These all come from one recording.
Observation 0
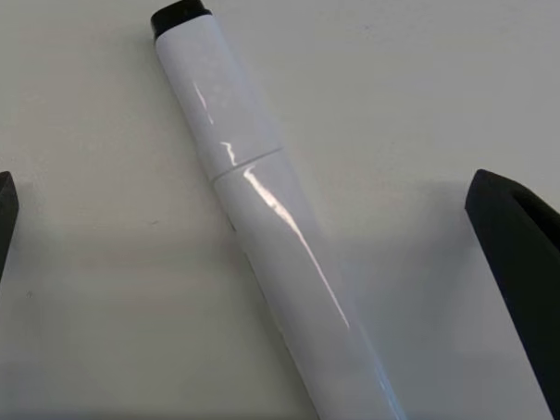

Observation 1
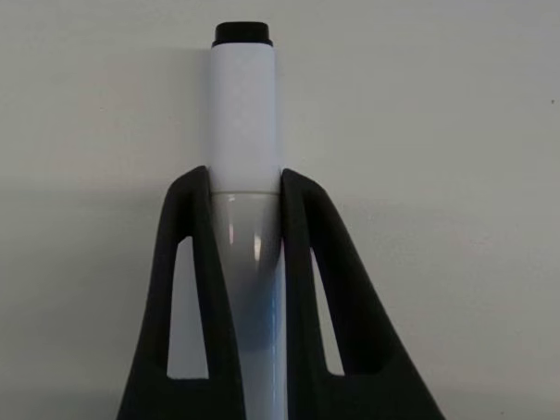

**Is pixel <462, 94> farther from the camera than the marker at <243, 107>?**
Yes.

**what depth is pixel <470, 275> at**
About 14.3 centimetres.

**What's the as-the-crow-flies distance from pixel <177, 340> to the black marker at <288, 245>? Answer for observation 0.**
About 3.2 centimetres.

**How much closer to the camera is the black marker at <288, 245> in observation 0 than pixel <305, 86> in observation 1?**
2.4 centimetres.

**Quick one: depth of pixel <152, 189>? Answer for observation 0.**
About 12.8 centimetres.

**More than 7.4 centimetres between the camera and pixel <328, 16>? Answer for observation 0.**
Yes.

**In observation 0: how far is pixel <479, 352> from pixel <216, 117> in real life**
About 7.5 centimetres.

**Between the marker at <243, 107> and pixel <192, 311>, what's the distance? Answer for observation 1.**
About 4.8 centimetres.

